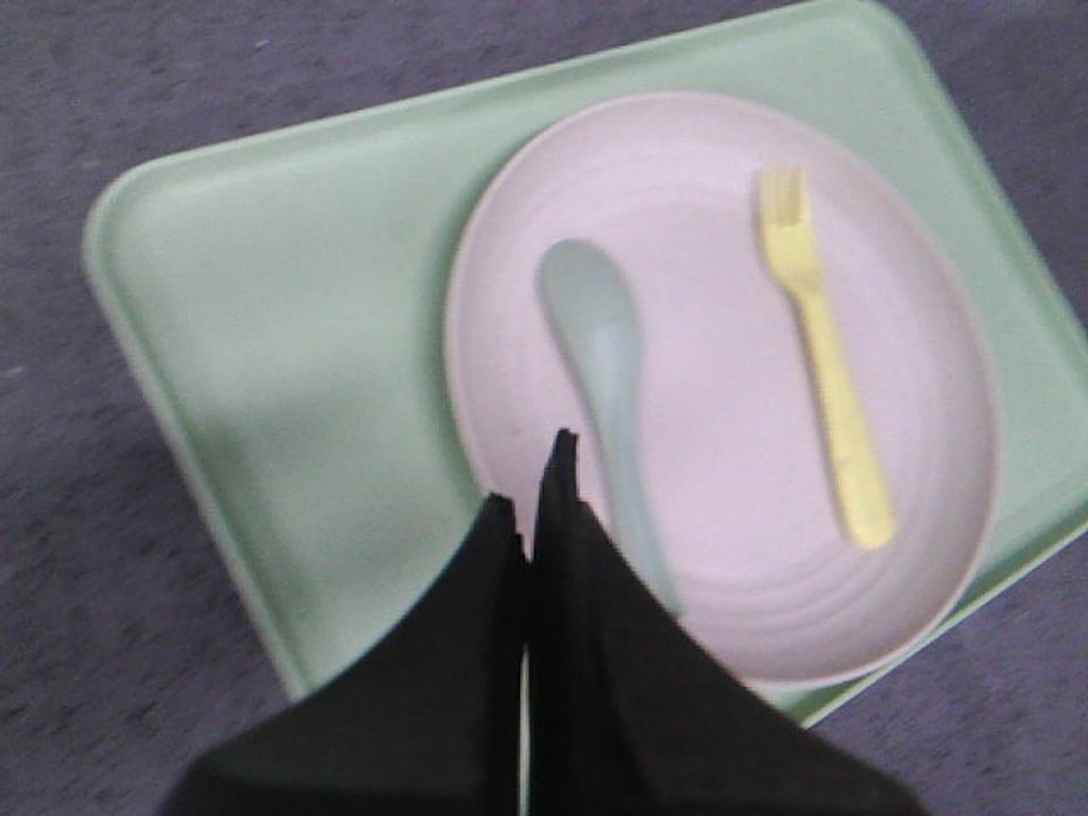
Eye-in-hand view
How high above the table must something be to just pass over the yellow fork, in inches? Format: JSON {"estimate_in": 0.7}
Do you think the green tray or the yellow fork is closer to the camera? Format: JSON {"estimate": "green tray"}
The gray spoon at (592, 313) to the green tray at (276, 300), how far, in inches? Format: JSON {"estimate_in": 4.3}
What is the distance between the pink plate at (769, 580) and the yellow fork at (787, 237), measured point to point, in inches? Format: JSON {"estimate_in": 5.6}
